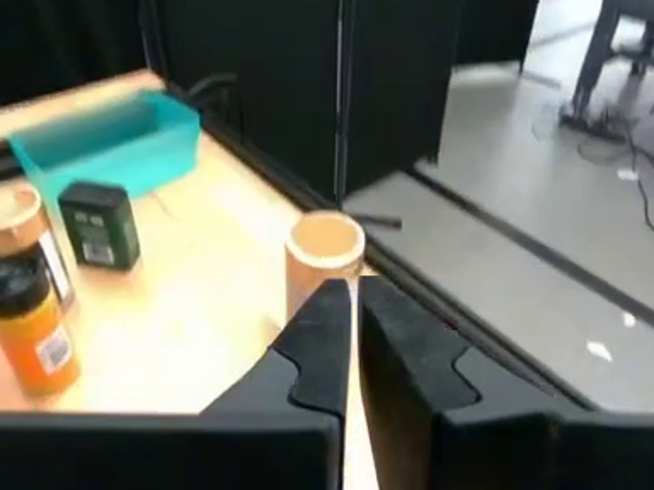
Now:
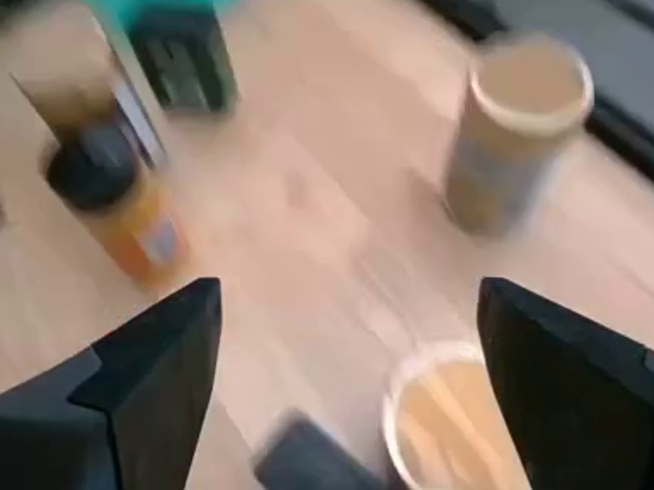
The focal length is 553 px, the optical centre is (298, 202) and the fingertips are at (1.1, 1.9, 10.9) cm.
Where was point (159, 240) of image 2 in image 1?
[54, 351]
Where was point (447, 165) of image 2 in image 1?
[286, 305]
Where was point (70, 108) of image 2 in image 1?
[3, 246]
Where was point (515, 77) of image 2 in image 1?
[313, 234]
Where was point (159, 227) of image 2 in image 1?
[56, 341]
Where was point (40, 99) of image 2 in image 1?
out of view
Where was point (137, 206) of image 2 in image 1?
[41, 321]
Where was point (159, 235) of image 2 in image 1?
[55, 347]
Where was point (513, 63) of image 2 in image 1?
[313, 225]
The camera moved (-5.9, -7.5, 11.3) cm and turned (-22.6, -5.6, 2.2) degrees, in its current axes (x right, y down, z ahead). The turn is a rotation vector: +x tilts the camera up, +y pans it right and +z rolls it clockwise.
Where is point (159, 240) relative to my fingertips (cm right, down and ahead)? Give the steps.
Same point in image 1: (54, 351)
Lens distortion: small
Without the rotation = (54, 351) rotated by (22.6, 5.6, -2.2) degrees = (124, 135)
Disparity in y = 135 − 240 = -105 px
Pixels from centre = 135 − 202 = -67 px
Depth = (focal length × move down − pixels from centre × move ahead) ÷ disparity = (553 × (-7.5) − (-67) × 11.3) ÷ (-105) = (-4147.5 − (-757.1)) ÷ (-105) = -3390.4 ÷ (-105) = 32.3 cm
Right of the camera = (x − centre x) × depth ÷ focal length = (159 − 298) × 32.3 ÷ 553 = -8.1 cm
Down from the camera = (y − centre y) × depth ÷ focal length = (240 − 202) × 32.3 ÷ 553 = 2.2 cm
From the fingertips = (right, down, depth) − fingertips = (-8.1, 2.2, 32.3) − (1.1, 1.9, 10.9) = (-9.2, 0.3, 21.4) cm
Would the fingertips close on that exact spot? no
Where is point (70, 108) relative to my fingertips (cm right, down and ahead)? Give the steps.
Same point in image 1: (3, 246)
Lens distortion: small
Without the rotation = (3, 246) rotated by (22.6, 5.6, -2.2) degrees = (56, 35)
Disparity in y = 35 − 108 = -73 px
Pixels from centre = 35 − 202 = -167 px
Depth = (focal length × move down − pixels from centre × move ahead) ÷ disparity = (553 × (-7.5) − (-167) × 11.3) ÷ (-73) = (-4147.5 − (-1887.1)) ÷ (-73) = -2260.4 ÷ (-73) = 31.0 cm
Right of the camera ≈ -12.9 cm
Down from the camera ≈ -5.4 cm
From the fingertips = (right, down, depth) − fingertips = (-12.9, -5.4, 31.0) − (1.1, 1.9, 10.9) = (-14.0, -7.3, 20.1) cm
Would the fingertips close on that exact spot? no
